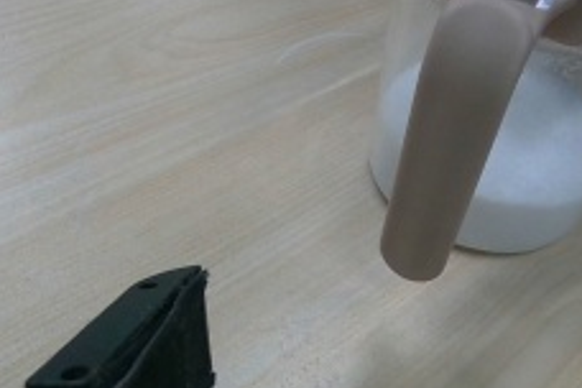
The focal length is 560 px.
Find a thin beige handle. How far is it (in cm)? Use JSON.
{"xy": [486, 31], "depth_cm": 9.9}
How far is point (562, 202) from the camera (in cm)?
16.8
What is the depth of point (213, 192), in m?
0.18
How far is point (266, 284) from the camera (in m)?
0.16
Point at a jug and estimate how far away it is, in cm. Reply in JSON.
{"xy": [565, 21], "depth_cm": 11.4}
